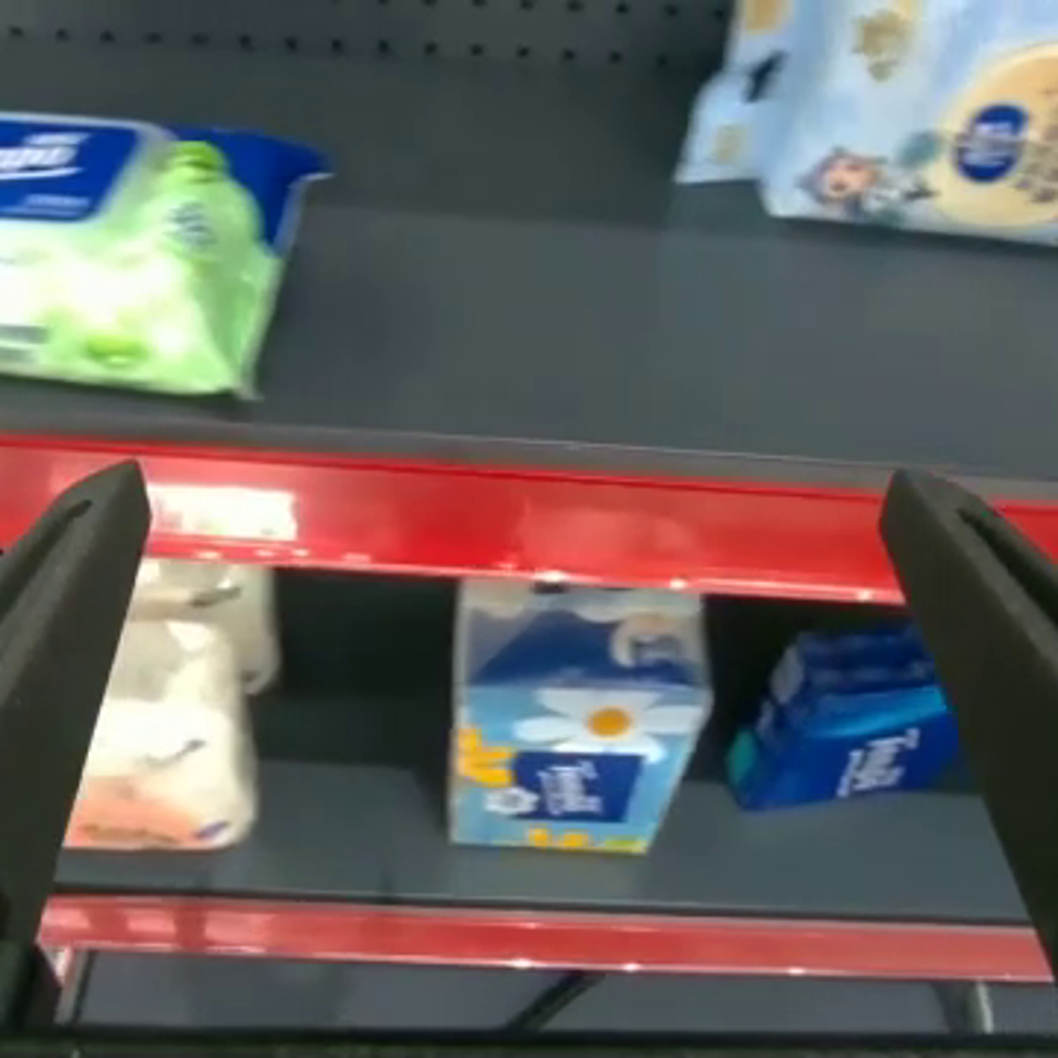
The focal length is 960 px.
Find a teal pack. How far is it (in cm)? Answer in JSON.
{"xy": [19, 245], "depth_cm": 29.9}
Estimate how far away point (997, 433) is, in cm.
33.5
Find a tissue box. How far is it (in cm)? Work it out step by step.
Position in the image: (580, 671)
Opposite edges: (455, 712), (702, 725)
Size in the image = √((702 - 455)² + (725 - 712)²) = 247 px
Actual size ≈ 13.7 cm
Distance from the camera = focal length × actual size / size in the image = 960 × 13.7 / 247 = 53.2 cm
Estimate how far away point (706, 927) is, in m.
0.64
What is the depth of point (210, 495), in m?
0.32
